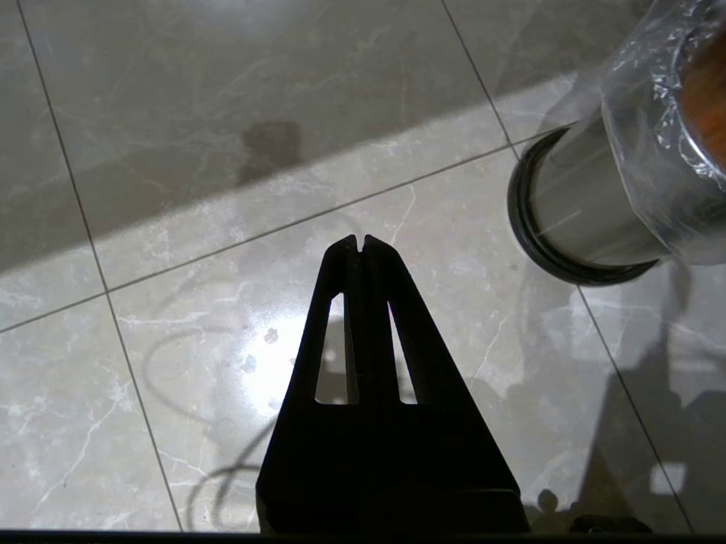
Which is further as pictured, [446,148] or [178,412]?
[446,148]

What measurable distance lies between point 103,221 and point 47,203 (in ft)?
0.278

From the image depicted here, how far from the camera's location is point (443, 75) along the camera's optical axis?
0.758 meters

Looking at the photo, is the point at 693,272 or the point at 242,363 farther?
the point at 693,272

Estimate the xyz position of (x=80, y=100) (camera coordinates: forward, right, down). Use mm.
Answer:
(693, -416, -253)

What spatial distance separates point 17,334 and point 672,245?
30.26 inches

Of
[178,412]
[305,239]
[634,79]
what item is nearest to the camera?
[634,79]

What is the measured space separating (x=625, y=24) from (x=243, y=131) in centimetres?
59.8

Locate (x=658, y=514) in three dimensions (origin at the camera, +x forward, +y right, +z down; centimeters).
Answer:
(66.0, 37.2, 31.0)

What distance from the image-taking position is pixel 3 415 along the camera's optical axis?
1.974ft

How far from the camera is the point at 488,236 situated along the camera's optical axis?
2.343 feet

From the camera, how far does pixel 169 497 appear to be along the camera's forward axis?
1.972ft

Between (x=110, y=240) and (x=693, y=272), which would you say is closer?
(x=110, y=240)

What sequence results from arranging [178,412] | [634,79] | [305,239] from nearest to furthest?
[634,79] < [178,412] < [305,239]

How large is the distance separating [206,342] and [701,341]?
2.192 feet

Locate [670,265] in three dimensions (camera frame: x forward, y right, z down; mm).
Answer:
(727, 423, -9)

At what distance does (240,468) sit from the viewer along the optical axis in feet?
2.024

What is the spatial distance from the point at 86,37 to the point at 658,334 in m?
0.927

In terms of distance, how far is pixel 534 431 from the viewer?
66.6 cm

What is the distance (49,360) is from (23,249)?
159mm

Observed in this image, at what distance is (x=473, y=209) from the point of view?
0.720 m

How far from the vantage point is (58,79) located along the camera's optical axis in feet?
2.282

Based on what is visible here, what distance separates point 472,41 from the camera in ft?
2.539
